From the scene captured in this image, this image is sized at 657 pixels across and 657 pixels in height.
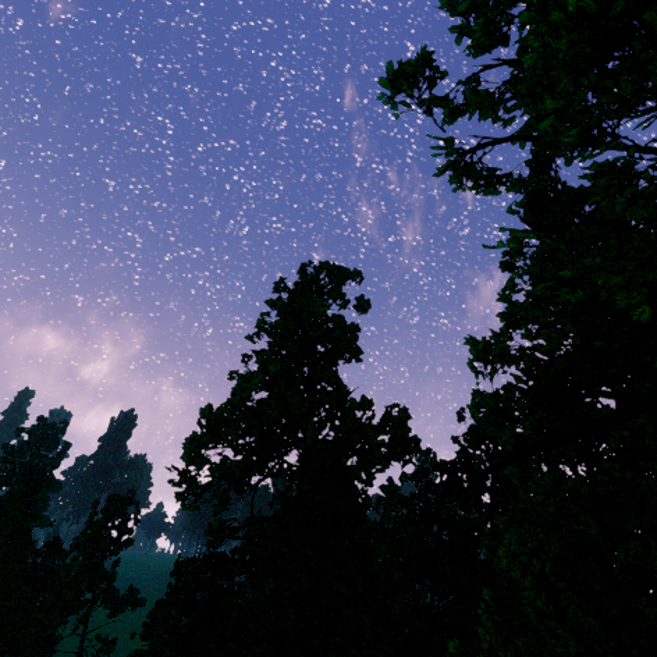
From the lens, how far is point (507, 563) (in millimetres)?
10541

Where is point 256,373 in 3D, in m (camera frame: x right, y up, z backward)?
(-5.92, -3.85, -38.41)

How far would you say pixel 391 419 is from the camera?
35.5 metres

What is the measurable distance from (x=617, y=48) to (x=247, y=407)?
29153 mm

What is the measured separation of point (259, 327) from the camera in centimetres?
4314

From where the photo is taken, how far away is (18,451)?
2970 inches

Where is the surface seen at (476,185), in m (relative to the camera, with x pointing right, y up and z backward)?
(4.00, 3.82, -11.59)

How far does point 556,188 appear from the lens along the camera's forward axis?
59.5 ft

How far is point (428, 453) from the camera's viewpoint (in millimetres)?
31207

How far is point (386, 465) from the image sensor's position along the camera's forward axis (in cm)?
4027

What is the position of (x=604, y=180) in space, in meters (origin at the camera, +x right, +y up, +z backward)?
(5.84, 3.12, -8.87)

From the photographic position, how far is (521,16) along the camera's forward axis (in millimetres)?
6824

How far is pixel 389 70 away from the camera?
1113 cm
